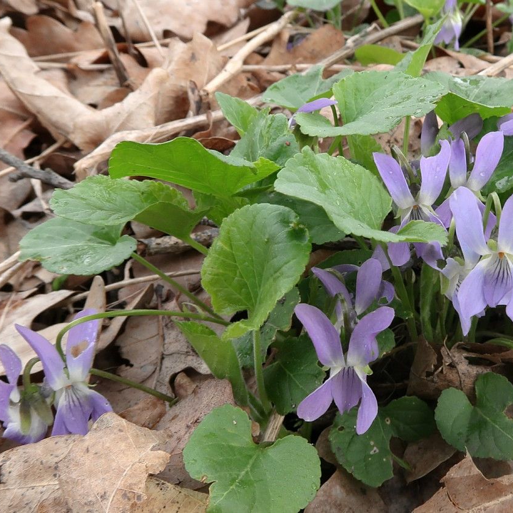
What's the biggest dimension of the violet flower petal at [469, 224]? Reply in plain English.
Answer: Best guess, 13 millimetres.
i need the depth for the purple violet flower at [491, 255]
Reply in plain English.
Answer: Around 137 millimetres.
